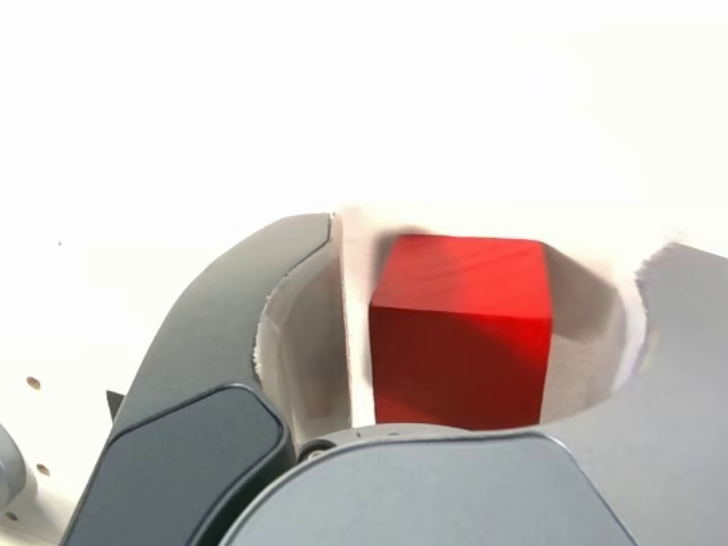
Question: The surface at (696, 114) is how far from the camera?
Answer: 126 mm

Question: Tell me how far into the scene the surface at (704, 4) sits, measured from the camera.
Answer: 115 mm

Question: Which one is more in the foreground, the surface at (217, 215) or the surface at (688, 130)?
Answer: the surface at (688, 130)

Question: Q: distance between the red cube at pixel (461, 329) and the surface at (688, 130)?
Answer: 74 mm

